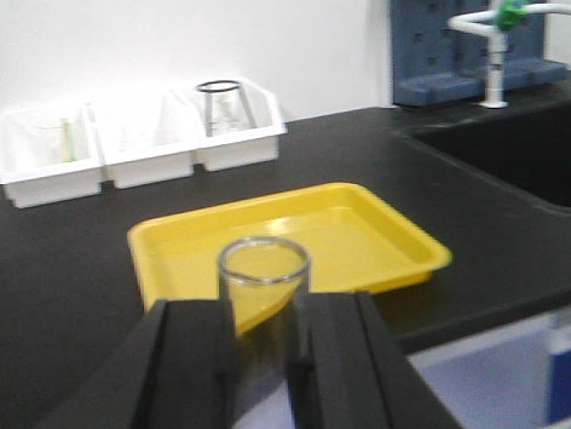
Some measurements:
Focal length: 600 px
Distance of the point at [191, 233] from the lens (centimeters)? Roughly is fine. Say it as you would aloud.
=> Eighty-two centimetres
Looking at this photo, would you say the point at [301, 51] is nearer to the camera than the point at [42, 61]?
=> Nope
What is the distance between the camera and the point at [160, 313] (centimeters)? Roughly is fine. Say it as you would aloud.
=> Eleven centimetres
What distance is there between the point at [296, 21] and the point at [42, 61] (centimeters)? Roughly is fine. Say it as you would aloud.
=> Fifty-one centimetres
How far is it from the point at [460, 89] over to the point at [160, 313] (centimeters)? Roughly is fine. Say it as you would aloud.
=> One hundred twenty-nine centimetres
